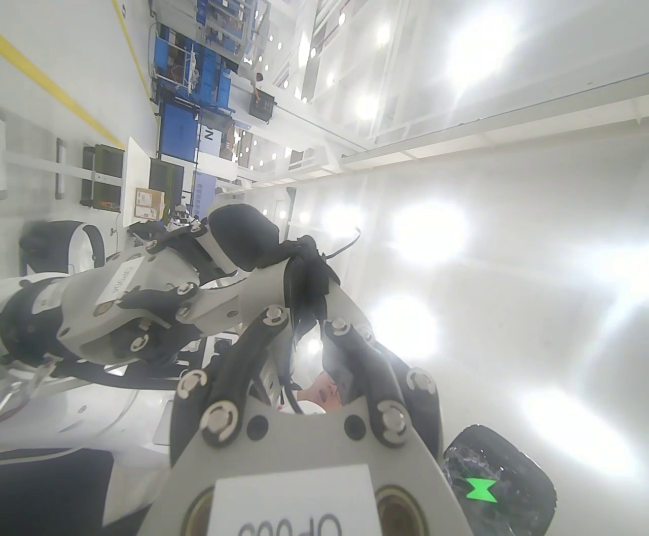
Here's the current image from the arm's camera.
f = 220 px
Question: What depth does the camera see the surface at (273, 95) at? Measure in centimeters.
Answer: Somewhere near 526.7cm.

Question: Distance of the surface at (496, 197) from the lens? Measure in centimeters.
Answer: Approximately 303.1cm.

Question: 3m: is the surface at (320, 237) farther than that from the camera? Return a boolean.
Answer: True

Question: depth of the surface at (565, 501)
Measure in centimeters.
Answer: Somewhere near 227.5cm.

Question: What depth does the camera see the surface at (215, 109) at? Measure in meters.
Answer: 5.277m or so.

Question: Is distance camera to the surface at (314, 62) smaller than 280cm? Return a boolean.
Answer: False

